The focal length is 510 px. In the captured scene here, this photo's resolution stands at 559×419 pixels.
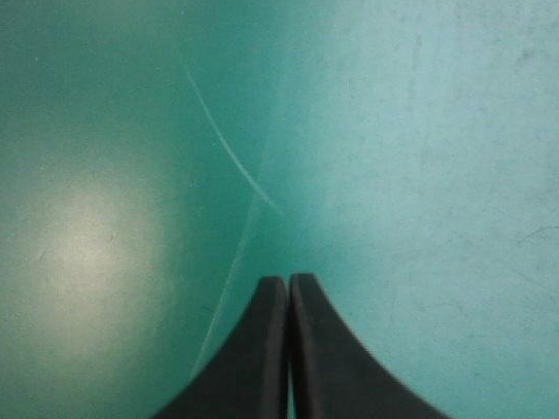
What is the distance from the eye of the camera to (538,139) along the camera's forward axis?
10.11 inches

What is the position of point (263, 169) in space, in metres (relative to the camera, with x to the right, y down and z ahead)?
(-0.008, -0.021, 0.259)

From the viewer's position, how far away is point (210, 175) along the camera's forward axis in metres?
0.257

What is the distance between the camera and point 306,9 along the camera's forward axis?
255 millimetres

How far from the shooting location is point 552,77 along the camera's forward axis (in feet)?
0.837

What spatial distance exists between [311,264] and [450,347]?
0.262ft

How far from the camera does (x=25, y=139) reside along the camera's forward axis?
257 millimetres

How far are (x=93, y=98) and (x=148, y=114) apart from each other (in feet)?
0.096

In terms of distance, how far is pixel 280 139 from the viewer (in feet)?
0.848

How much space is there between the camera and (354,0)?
0.833ft

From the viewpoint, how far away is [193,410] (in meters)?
0.070

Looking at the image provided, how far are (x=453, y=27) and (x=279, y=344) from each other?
21.9cm

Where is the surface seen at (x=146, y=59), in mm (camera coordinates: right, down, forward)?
(-67, -76, 256)

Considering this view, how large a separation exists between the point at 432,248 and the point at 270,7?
148mm

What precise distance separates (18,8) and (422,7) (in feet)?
0.674

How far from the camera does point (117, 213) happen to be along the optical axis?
0.257 m

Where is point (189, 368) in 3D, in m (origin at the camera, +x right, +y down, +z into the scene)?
(-0.044, 0.078, 0.258)

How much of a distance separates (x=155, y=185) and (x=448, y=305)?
0.158 m
